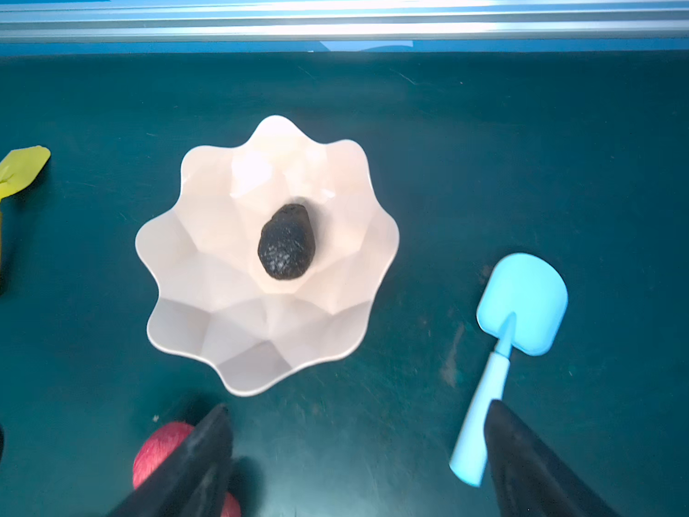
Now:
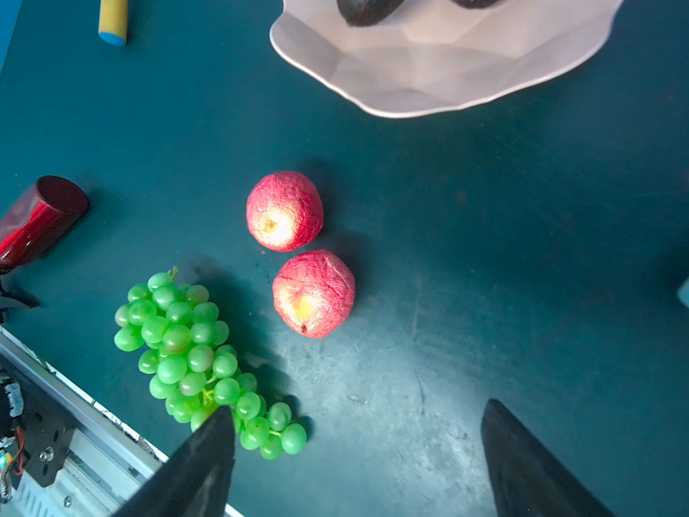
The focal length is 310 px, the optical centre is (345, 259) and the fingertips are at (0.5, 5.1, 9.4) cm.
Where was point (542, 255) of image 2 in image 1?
[375, 447]
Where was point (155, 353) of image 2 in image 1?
out of view
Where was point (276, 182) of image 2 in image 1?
[159, 448]
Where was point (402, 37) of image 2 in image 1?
[257, 289]
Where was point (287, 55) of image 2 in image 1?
[162, 348]
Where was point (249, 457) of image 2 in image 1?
out of view
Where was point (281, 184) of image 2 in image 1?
[164, 449]
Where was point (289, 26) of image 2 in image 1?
[163, 312]
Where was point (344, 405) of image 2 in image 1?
out of view
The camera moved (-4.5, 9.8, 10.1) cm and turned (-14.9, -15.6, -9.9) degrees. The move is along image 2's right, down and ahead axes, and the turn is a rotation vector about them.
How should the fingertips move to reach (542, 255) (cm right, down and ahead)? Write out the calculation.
Match in image 1: (375, 447)
Lens distortion: small
Without the rotation = (375, 447) rotated by (14.9, 15.6, 9.9) degrees = (431, 365)
Shift in x = 431 − 542 = -111 px
Pixels from centre = 431 − 345 = 86 px
Depth = (focal length × move right − pixels from centre × move ahead) ÷ shift = (310 × (-4.5) − 86 × 10.1) ÷ (-111) = (-1395 − 868.6) ÷ (-111) = -2263.6 ÷ (-111) = 20.4 cm
Right of the camera = (x − centre x) × depth ÷ focal length = (542 − 345) × 20.4 ÷ 310 = 13.0 cm
Down from the camera = (y − centre y) × depth ÷ focal length = (255 − 259) × 20.4 ÷ 310 = -0.3 cm
Offset = (right, down, depth) − fingertips = (13.0, -0.3, 20.4) − (0.5, 5.1, 9.4) = (12.5, -5.4, 11.0) cm
Between the fingers? no
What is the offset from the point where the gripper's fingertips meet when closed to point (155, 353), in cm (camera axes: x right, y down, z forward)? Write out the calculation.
Match in image 1: out of view, so can't triangulate
Depth ≈ 25.5 cm
Right of the camera ≈ -15.7 cm
Down from the camera ≈ 7.3 cm
Offset = (right, down, depth) − fingertips = (-15.7, 7.3, 25.5) − (0.5, 5.1, 9.4) = (-16.2, 2.2, 16.1) cm
Between the fingers? no
